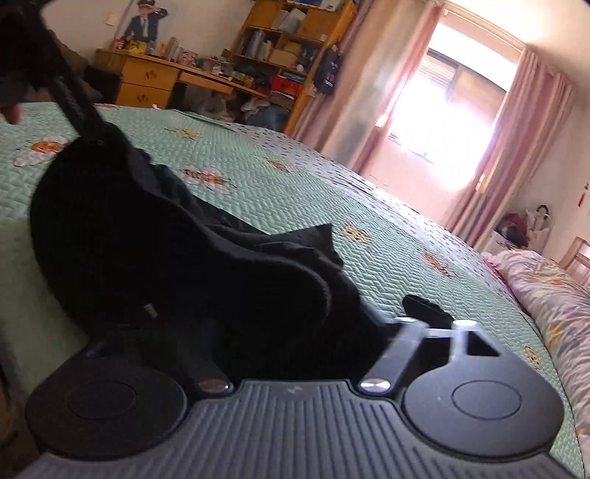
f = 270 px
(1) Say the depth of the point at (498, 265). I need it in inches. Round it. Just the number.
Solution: 47
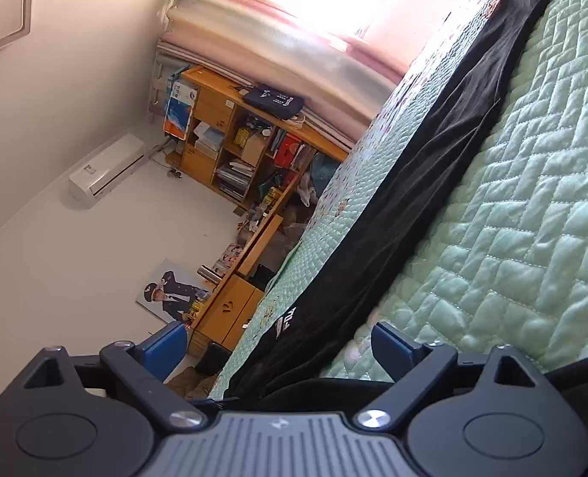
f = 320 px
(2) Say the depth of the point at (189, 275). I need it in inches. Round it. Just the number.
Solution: 91
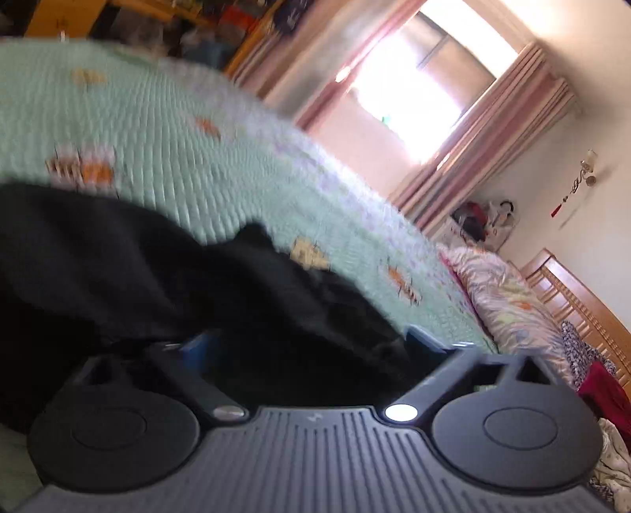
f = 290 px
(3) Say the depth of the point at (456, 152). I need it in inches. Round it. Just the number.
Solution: 81
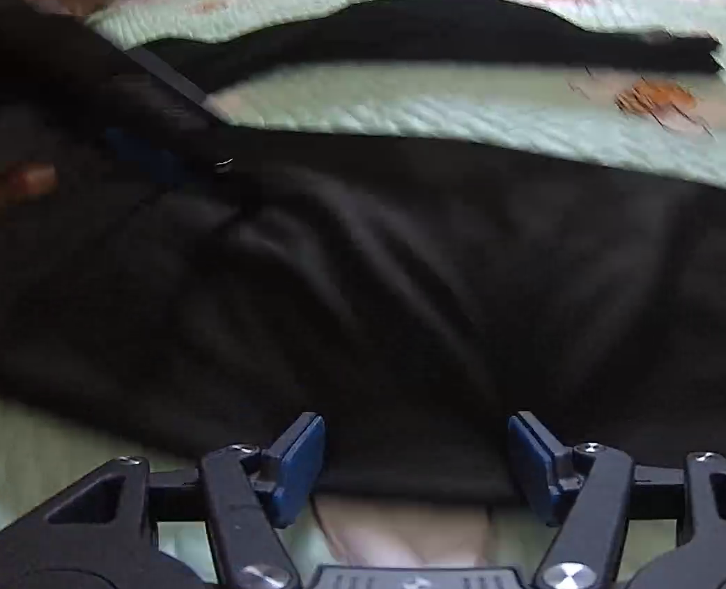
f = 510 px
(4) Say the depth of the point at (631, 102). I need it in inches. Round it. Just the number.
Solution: 12
